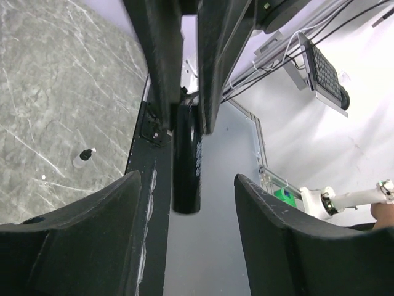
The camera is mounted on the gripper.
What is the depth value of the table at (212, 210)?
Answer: 62.8 cm
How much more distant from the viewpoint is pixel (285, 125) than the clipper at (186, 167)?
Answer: 104.2 cm
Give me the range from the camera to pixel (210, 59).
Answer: 10.9 cm
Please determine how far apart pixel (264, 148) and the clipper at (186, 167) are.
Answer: 92.2 cm
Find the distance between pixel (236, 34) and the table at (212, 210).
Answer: 53.6 cm
